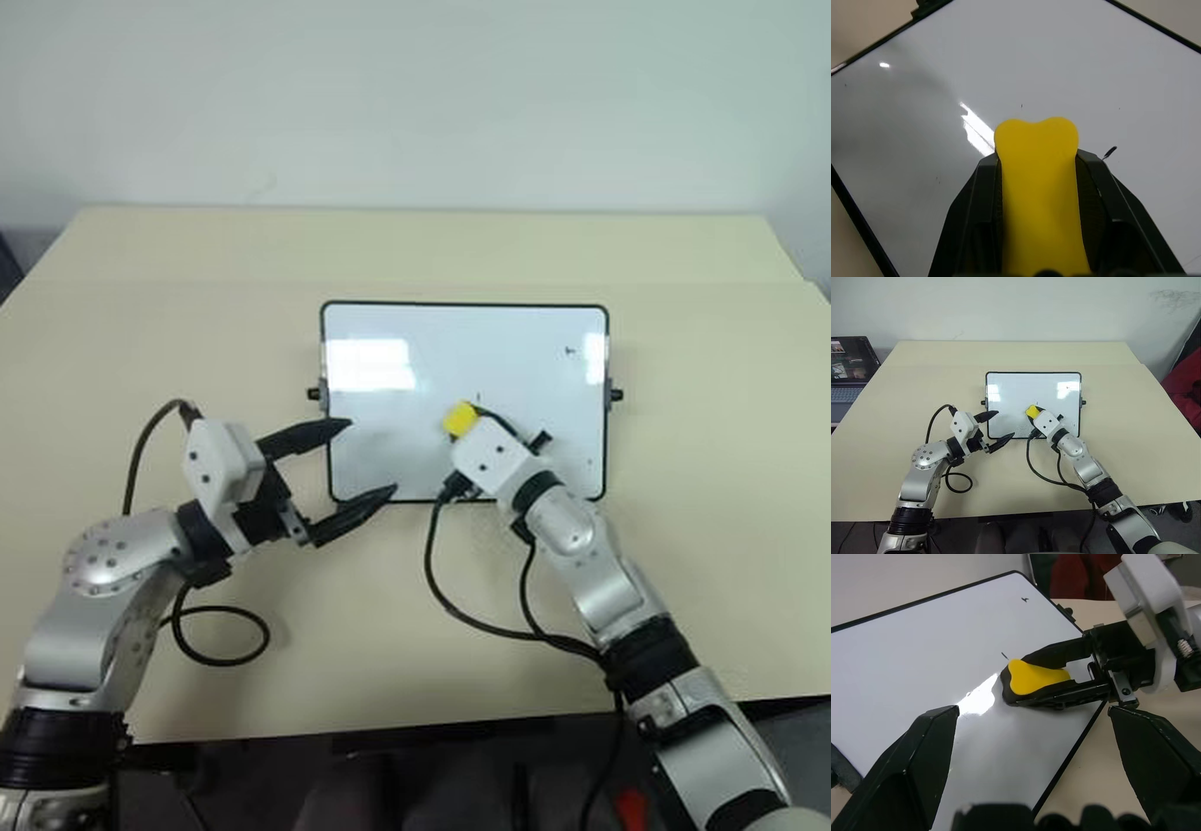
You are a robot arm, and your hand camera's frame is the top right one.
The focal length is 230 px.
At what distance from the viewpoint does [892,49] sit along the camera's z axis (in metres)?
0.151

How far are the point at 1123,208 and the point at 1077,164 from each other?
0.086 ft

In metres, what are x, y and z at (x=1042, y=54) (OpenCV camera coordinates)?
(0.019, -0.054, 0.147)

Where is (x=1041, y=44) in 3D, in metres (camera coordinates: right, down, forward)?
(0.019, -0.062, 0.151)

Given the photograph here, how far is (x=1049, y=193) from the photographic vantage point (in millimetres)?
84

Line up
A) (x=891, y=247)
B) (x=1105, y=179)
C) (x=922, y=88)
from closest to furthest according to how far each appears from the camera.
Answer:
(x=1105, y=179) < (x=891, y=247) < (x=922, y=88)

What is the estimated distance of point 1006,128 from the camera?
0.093 m

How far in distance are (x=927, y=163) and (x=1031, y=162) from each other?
0.199 ft

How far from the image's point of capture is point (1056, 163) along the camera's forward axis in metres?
0.089

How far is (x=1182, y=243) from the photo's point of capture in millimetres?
103

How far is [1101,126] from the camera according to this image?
4.95 inches

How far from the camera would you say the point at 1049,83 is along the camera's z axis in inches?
5.45

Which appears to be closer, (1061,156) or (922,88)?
(1061,156)

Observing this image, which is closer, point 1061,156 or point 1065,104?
point 1061,156

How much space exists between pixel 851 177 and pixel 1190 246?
0.167 meters

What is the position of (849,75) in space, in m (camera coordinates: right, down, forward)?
(-0.104, -0.040, 0.144)

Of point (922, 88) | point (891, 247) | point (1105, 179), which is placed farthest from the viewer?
point (922, 88)

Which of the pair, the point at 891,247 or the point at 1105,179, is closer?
the point at 1105,179

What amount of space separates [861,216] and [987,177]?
0.076 metres

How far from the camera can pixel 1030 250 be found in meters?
0.076

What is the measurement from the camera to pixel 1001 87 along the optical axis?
0.452 feet

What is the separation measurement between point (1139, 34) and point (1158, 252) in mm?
145

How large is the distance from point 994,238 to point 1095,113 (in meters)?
0.094
